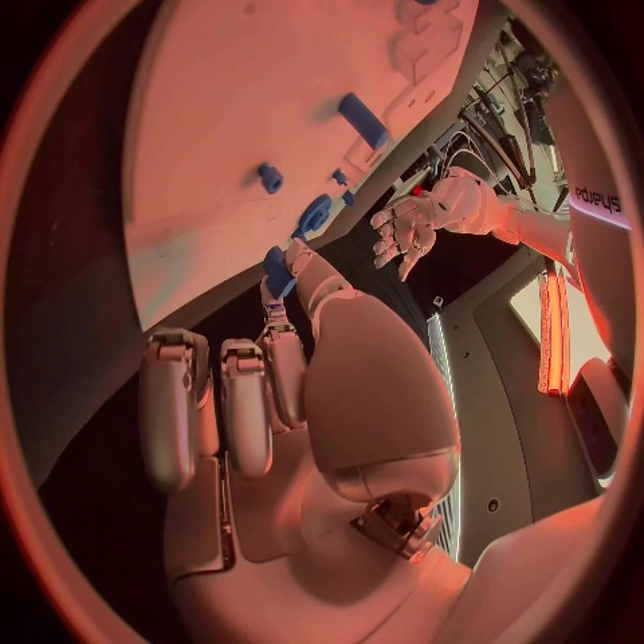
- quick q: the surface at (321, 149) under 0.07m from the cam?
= Nope.
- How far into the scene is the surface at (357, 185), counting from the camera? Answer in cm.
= 31.9
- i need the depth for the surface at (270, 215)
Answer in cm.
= 17.7
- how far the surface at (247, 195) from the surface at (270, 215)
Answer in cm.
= 7.3
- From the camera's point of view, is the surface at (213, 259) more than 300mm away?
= Nope.
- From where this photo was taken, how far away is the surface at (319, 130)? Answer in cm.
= 10.6
